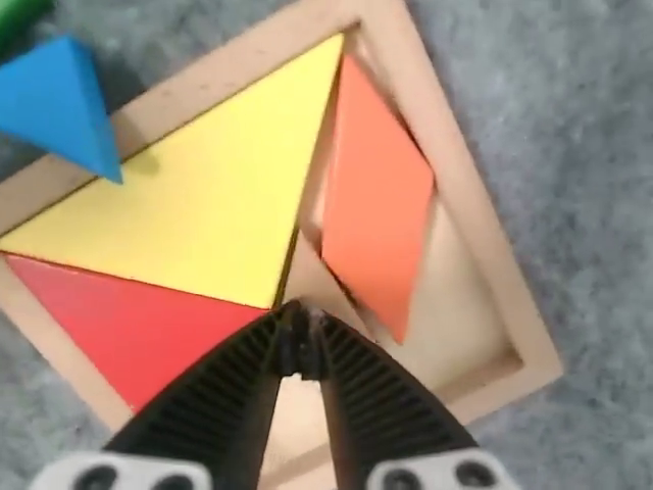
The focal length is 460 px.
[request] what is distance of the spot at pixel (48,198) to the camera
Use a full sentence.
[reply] The spot at pixel (48,198) has a depth from the camera of 10.8 cm.
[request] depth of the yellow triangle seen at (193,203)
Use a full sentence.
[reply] The range from the camera to the yellow triangle seen at (193,203) is 11.0 cm.
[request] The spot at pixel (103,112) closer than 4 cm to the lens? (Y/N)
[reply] N
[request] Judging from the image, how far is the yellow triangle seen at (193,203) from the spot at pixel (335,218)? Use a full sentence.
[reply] Measured point to point, the yellow triangle seen at (193,203) and the spot at pixel (335,218) are 3.4 cm apart.
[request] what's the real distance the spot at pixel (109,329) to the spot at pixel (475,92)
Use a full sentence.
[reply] The straight-line distance between the spot at pixel (109,329) and the spot at pixel (475,92) is 11.1 cm.
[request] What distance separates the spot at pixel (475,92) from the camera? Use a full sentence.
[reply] In camera coordinates, the spot at pixel (475,92) has a depth of 11.6 cm.
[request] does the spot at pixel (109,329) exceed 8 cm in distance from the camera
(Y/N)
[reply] Y
